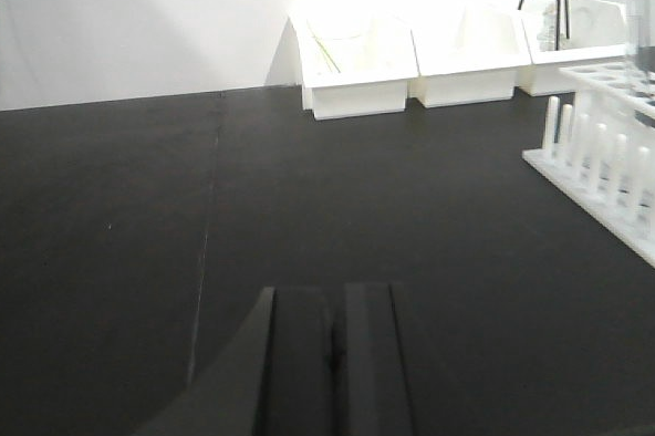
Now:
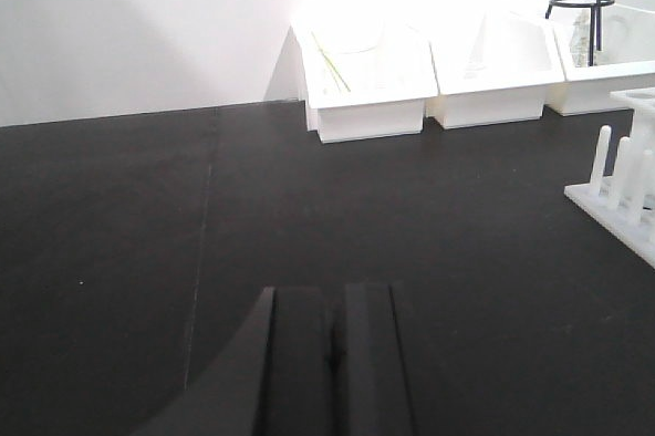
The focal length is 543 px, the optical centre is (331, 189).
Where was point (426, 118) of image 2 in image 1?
[409, 99]
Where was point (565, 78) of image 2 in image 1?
[532, 61]
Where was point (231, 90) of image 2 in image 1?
[235, 75]
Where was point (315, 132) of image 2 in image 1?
[310, 111]
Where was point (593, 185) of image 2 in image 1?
[545, 149]
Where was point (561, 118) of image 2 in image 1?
[530, 99]
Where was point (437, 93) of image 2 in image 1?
[418, 74]
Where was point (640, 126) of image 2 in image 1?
[582, 97]
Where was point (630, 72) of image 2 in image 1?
[590, 56]
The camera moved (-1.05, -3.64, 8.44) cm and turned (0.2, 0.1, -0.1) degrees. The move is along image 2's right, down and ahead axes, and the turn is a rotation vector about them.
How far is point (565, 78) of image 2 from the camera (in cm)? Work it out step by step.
In image 1: (532, 61)
Lens distortion: small
Without the rotation = (532, 61) rotated by (-0.2, -0.1, 0.1) degrees = (531, 63)
Parallax in x = 531 - 565 = -34 px
Pixels from centre = 531 - 331 = 200 px
Depth = (focal length × move right - pixels from centre × move ahead) / parallax = (543 × (-1.05) - 200 × 8.44) / (-34) = (-570.15 - 1688) / (-34) = -2258.15 / (-34) = 66.4 cm
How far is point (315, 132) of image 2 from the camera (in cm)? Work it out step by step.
In image 1: (310, 111)
Lens distortion: small
Without the rotation = (310, 111) rotated by (-0.2, -0.1, 0.1) degrees = (309, 113)
Parallax in y = 113 - 132 = -19 px
Pixels from centre = 113 - 189 = -76 px
Depth = (focal length × move down - pixels from centre × move ahead) / parallax = (543 × (-3.64) - (-76) × 8.44) / (-19) = (-1976.52 - (-641.44)) / (-19) = -1335.08 / (-19) = 70.3 cm
